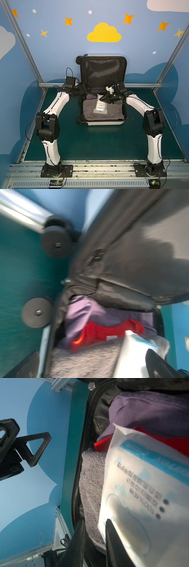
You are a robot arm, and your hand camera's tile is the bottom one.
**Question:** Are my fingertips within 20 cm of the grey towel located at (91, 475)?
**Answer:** Yep.

